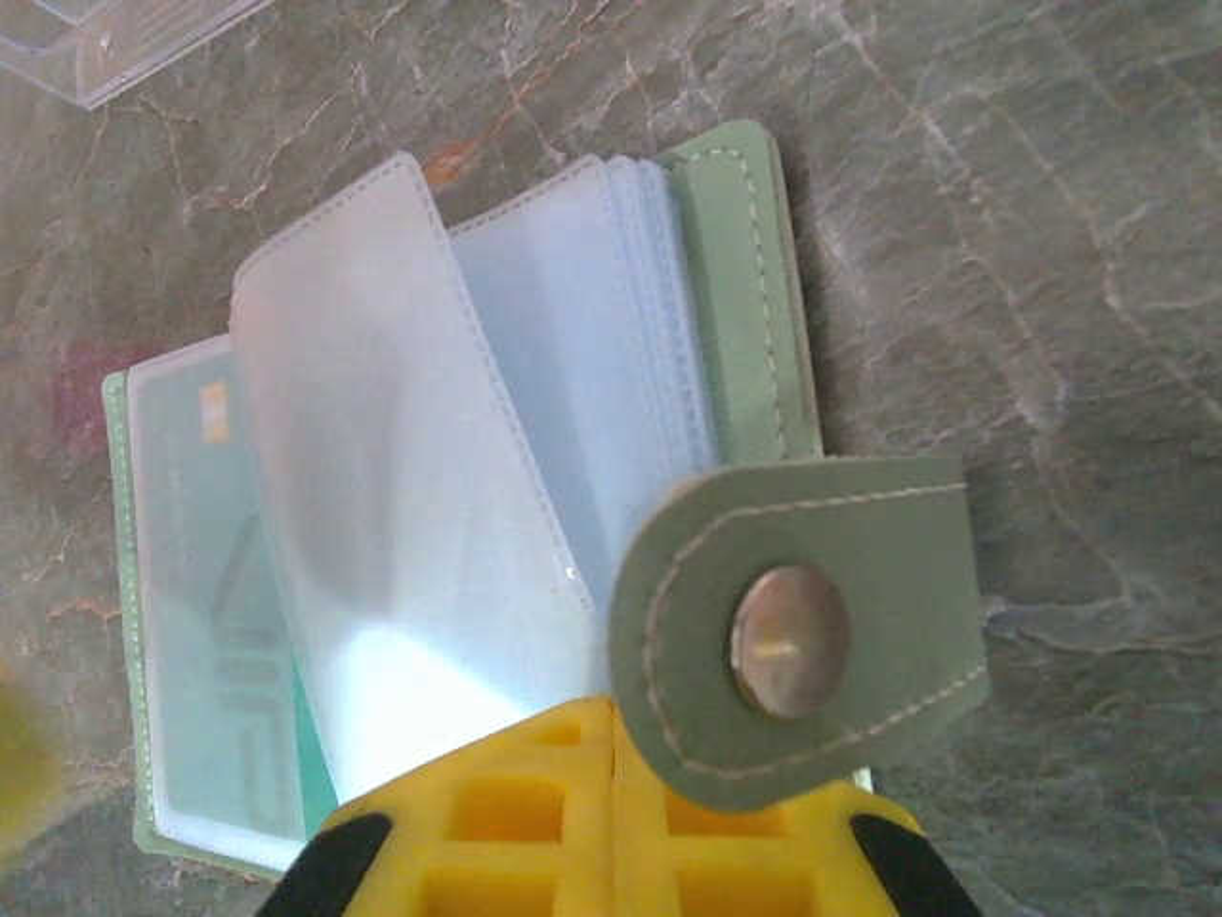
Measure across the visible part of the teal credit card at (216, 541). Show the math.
True size ≈ 9.9 cm
Opposite edges: (202, 345), (240, 864)
Size in pixels = sqrt((240 - 202)^2 + (864 - 345)^2) = 520 px
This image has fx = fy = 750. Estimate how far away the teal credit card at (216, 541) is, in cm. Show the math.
Distance from the camera = focal length * true size / size in pixels = 750 * 9.9 / 520 = 14.3 cm
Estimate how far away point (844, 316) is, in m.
0.084
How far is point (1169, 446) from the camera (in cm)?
6.7
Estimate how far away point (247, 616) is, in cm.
13.4
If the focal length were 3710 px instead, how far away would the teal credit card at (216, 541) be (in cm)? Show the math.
Distance from the camera = focal length * true size / size in pixels = 3710 * 9.9 / 520 = 70.6 cm
